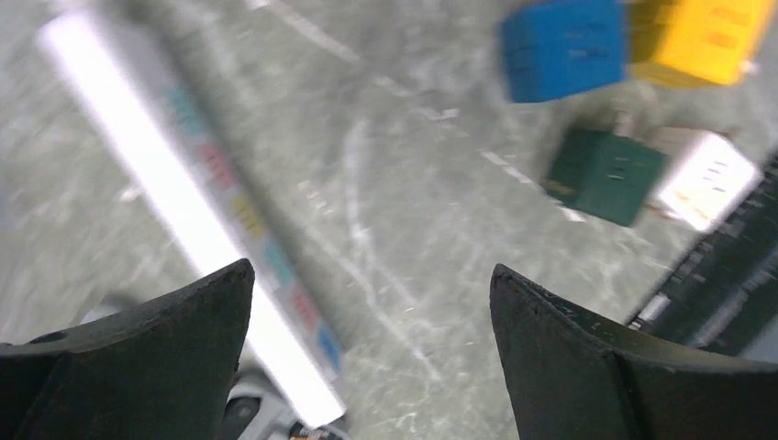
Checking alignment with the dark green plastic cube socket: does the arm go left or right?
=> right
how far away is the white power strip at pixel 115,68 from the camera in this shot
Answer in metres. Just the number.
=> 0.212
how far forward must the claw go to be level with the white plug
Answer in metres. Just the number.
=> 0.121
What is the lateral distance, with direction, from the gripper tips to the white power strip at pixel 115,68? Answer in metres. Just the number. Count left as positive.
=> 0.143
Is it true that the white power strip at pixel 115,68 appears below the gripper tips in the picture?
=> no
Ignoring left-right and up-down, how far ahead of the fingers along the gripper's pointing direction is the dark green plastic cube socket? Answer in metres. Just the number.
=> 0.122
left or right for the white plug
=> right
